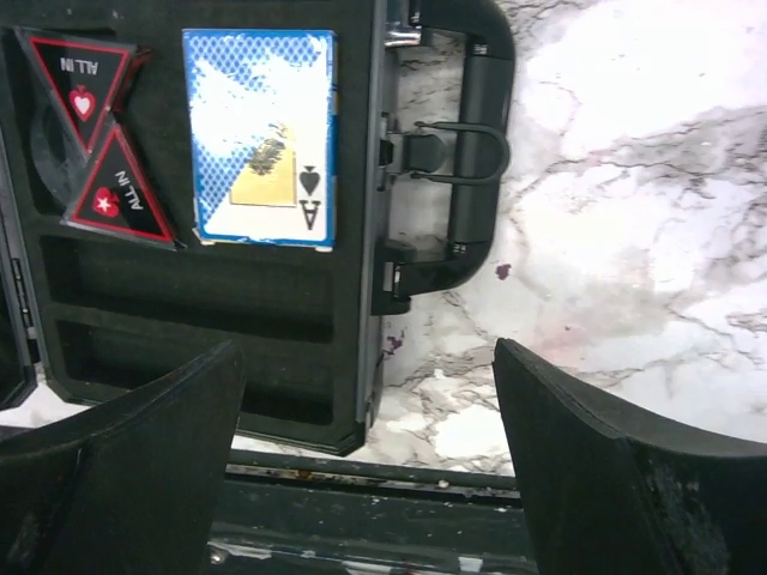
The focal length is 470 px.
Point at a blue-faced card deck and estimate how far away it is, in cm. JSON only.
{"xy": [259, 84], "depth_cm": 19.7}
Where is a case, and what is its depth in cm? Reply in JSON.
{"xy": [115, 312], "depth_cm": 26.7}
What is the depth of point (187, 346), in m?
0.282
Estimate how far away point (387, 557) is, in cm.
35.1
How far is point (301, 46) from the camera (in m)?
0.190
